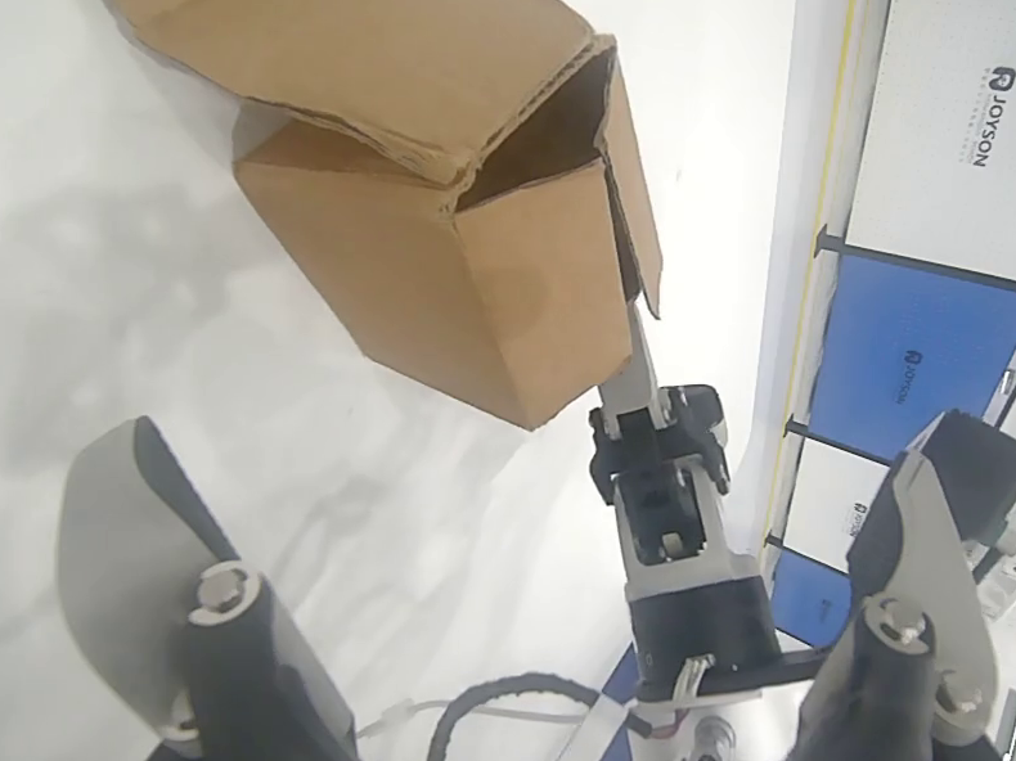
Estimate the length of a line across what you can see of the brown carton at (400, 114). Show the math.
Physical size ~ 9.9 cm
Edge pixels: (261, 214), (559, 1)
Size in the image = sqrt((559 - 261)**2 + (214 - 1)**2) = 366 px
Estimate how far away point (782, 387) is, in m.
3.933
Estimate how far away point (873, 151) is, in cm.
287.1
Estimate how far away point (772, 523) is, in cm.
516.1
